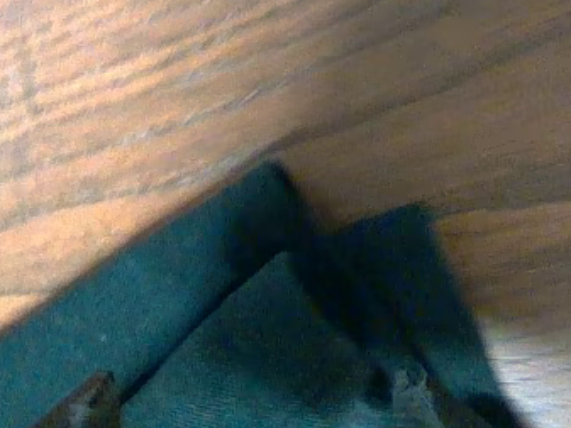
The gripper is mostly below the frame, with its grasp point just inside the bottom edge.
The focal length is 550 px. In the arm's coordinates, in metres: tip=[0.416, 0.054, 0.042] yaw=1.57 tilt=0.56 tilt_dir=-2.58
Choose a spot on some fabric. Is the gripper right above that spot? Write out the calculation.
Fabric: at (282, 335)
Spot straight below the gripper: (310, 358)
Error right in the image ≈ -0.008 m
Error up in the image ≈ 0.006 m
Image right, in the arm's axes = (cos(yaw), sin(yaw)) = (cos(1.57), sin(1.57)) = (0.001, 1.000)
Image up, in the arm's axes = (-sin(yaw), cos(yaw)) = (-1.000, 0.001)
Move = error right × image right + error up × image up = -0.008 × (0.001, 1.000) + 0.006 × (-1.000, 0.001) = (-0.006, -0.008) m
Target = tip + move = (0.416, 0.054) + (-0.006, -0.008) = (0.410, 0.046) m
Length of the move = √((-0.006)² + (-0.008)²) = 0.010 m
Lined up (within 0.02 m)? 0.010 < 0.02, so yes
